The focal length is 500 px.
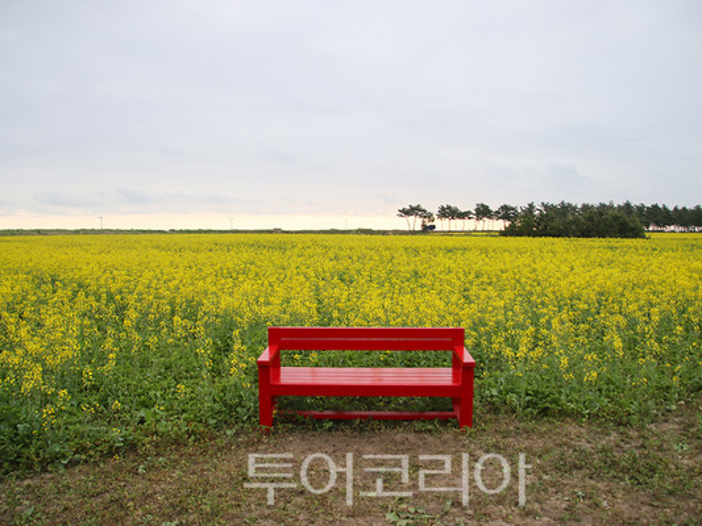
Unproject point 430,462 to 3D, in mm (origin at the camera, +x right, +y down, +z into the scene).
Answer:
(762, 1922, 4764)

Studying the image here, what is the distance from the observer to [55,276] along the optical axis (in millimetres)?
14988

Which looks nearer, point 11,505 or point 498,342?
point 11,505

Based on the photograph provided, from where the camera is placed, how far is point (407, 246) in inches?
1166

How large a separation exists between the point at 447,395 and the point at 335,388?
121 cm

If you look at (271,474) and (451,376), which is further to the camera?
(451,376)

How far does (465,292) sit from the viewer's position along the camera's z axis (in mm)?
12210

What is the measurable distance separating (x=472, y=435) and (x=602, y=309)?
579 centimetres

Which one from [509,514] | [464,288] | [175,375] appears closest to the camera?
[509,514]

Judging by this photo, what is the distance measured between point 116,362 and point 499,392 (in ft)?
17.9

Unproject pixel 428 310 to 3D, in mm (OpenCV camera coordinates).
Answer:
(1405, 870, 8931)

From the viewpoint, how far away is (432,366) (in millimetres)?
7126

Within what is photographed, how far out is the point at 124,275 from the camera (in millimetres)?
13755

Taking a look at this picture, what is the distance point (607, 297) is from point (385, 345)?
7.70 m

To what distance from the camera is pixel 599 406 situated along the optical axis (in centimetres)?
587

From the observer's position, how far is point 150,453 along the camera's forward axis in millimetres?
5056

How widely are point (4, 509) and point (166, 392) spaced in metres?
2.29

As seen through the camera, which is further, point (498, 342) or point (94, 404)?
point (498, 342)

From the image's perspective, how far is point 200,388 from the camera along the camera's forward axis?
244 inches

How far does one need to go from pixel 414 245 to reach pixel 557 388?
25171mm

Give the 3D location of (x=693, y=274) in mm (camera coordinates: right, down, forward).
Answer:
(9379, 310, 13294)

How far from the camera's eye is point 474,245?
30.9 m

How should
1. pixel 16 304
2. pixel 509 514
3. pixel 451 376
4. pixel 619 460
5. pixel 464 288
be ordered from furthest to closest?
1. pixel 464 288
2. pixel 16 304
3. pixel 451 376
4. pixel 619 460
5. pixel 509 514
